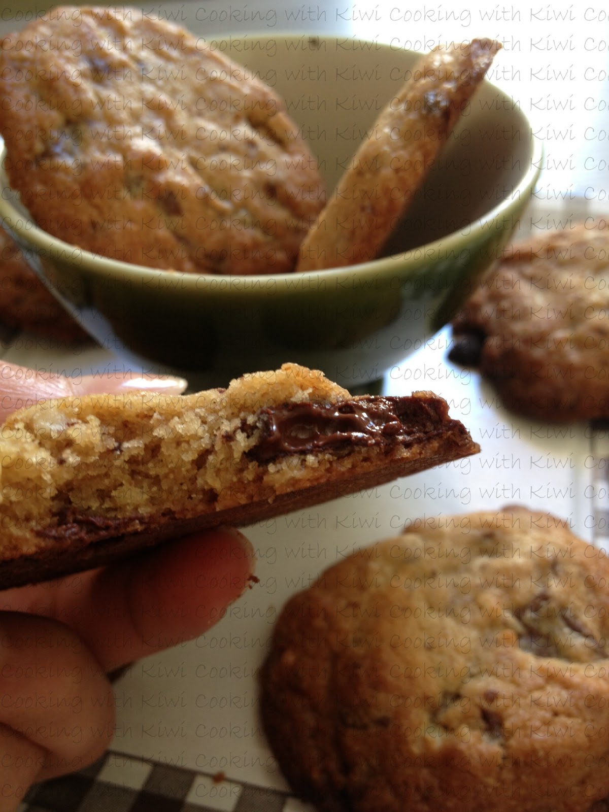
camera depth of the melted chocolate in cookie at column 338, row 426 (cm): 18.2
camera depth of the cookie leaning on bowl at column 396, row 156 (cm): 22.7
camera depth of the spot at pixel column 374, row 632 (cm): 23.4
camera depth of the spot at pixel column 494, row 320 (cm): 29.9
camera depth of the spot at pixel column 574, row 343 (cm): 28.4
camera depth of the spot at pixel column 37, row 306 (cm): 30.0
